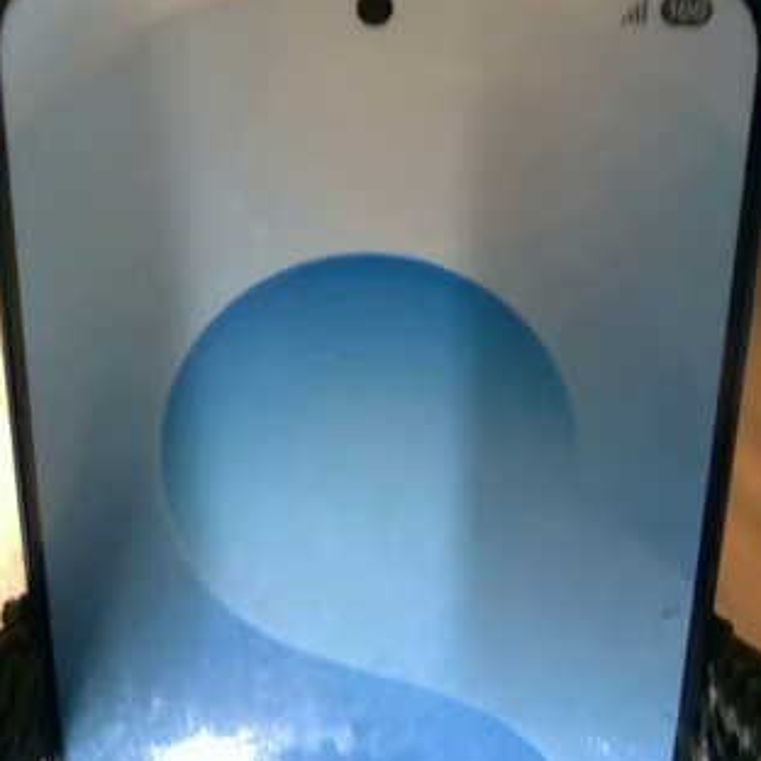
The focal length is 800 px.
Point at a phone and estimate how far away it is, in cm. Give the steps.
Position in the image: (379, 184)
Edges: (10, 395), (737, 395)
Apparent size = 737 - 10 = 727 px
Physical size ≈ 7.3 cm
Depth = focal length * physical size / apparent size = 800 * 7.3 / 727 = 8.0 cm
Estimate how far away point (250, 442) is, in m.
0.080
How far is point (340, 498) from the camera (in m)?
0.081
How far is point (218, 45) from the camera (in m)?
0.072
